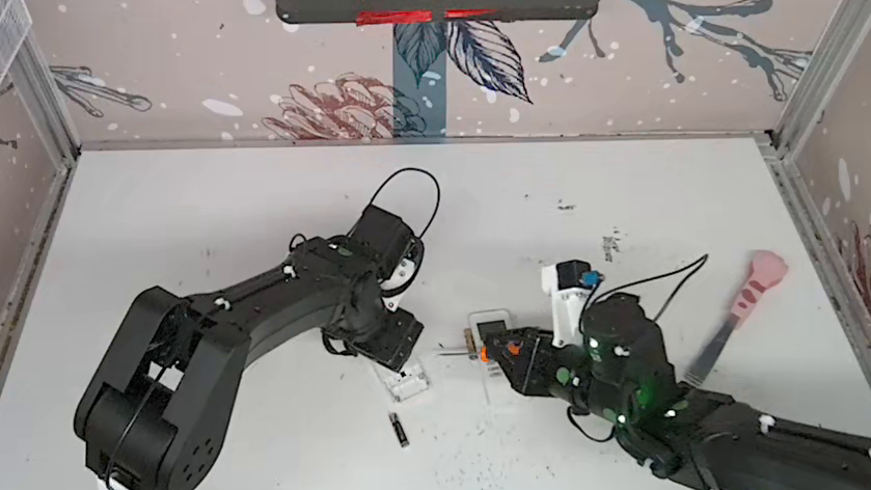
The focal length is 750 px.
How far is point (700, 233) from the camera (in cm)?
112.3
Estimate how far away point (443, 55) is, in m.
1.173
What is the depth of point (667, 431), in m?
0.651
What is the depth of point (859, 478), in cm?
50.1
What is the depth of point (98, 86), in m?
1.203
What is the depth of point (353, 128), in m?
1.266
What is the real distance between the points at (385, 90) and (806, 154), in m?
0.710
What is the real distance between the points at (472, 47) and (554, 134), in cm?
22.2
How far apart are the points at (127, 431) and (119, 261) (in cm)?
61.1
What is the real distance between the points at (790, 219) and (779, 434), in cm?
67.1
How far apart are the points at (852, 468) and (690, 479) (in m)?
0.154
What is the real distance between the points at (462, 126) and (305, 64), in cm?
28.0
